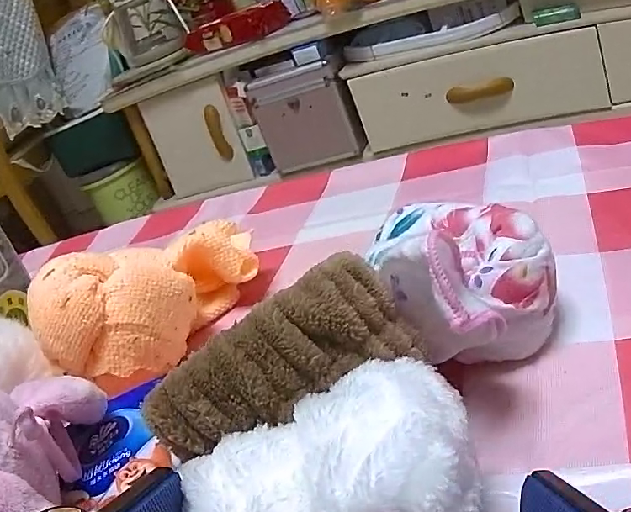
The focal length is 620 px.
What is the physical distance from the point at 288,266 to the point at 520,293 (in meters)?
0.147

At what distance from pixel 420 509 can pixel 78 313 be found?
6.72 inches

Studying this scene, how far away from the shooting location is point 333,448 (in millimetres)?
105

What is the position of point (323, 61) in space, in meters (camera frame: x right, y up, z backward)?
(0.012, 0.388, -1.208)

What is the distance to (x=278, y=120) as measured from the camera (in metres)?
1.292

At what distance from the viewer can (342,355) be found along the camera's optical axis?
151 mm

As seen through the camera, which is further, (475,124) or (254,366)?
(475,124)

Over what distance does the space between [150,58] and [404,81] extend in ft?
1.991

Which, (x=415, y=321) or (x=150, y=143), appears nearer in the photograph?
(x=415, y=321)

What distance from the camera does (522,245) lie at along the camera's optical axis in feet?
0.595

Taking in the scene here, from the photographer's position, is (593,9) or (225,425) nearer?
(225,425)

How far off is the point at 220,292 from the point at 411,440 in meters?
0.191

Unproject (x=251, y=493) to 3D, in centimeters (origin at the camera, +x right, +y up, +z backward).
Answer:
(-1.2, -4.2, -10.7)

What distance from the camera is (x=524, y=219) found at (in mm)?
189

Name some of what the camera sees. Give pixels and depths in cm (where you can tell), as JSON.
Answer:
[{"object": "brown-and-white fluffy band", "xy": [341, 502]}, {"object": "orange plush", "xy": [122, 308], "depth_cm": 23.2}, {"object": "blue tissue packet", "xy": [114, 451], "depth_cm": 18.2}, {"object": "TV cabinet", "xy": [475, 81], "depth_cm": 115.2}]

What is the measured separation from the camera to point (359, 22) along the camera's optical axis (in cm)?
115.8

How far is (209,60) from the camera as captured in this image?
4.180 feet

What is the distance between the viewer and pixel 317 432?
11.0 centimetres
